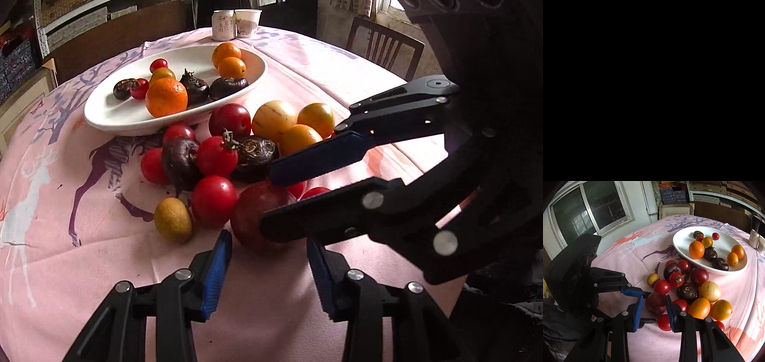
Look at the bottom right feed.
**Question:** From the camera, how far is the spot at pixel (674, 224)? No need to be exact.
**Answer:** 44 cm from the camera.

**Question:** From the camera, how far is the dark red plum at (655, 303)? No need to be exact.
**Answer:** 13 cm from the camera.

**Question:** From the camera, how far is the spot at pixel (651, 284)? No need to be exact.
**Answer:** 18 cm from the camera.

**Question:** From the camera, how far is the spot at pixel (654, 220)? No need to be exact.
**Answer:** 138 cm from the camera.

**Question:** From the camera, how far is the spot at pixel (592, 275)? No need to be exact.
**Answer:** 12 cm from the camera.

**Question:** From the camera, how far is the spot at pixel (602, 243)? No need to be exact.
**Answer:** 98 cm from the camera.

